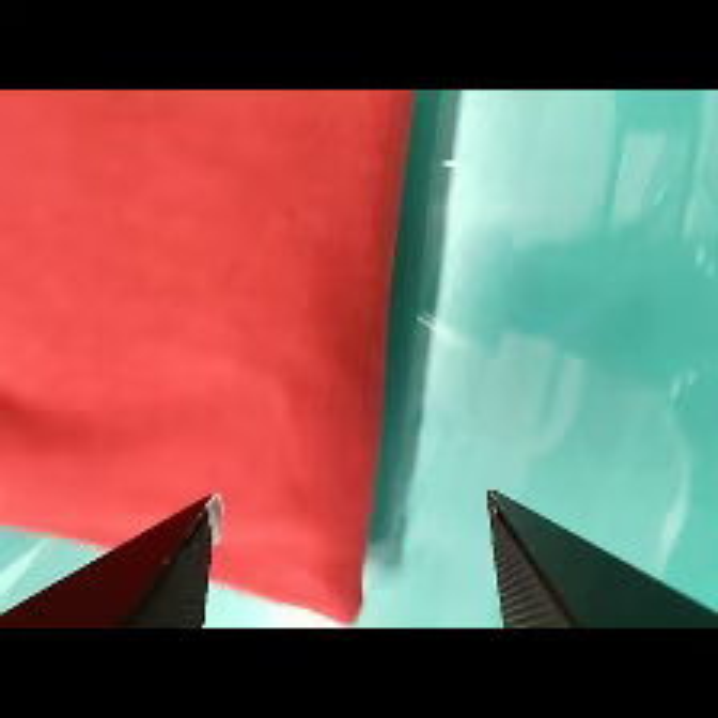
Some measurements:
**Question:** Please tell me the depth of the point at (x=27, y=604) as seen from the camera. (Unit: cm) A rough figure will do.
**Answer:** 11

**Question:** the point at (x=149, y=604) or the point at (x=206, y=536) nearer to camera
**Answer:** point at (x=149, y=604)

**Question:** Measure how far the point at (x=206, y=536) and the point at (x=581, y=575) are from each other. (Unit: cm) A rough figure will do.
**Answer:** 8

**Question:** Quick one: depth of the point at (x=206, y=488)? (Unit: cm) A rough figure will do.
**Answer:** 23

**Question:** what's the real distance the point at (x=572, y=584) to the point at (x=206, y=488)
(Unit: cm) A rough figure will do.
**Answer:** 14

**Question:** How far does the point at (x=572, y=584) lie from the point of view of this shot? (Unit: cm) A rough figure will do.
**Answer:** 12

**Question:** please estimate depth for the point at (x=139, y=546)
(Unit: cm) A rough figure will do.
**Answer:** 14

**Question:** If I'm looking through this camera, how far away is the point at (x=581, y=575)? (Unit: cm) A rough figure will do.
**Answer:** 12

